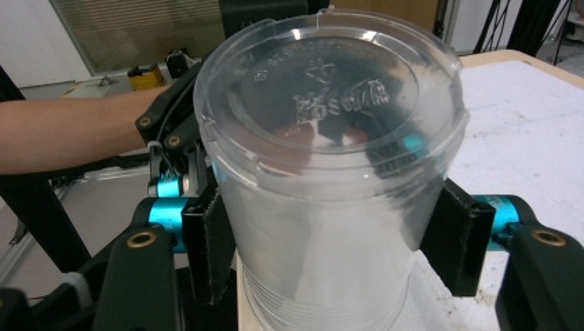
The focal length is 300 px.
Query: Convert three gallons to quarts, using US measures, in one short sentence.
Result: Three US gallons equal 12 quarts.
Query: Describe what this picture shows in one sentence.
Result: A clear plastic container with a lid is held between two black gripper jaws near a white tabletop, with a person's arm at the left.
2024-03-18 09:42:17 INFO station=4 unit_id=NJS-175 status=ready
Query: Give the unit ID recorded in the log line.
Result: The unit ID is NJS-175.
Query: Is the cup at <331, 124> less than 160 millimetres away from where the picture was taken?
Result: Yes.
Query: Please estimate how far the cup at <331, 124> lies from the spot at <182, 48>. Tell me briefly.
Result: approx 2582 millimetres
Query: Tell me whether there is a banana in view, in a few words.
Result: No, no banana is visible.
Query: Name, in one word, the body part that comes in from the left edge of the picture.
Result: Arm
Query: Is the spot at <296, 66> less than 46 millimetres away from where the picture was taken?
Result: No.
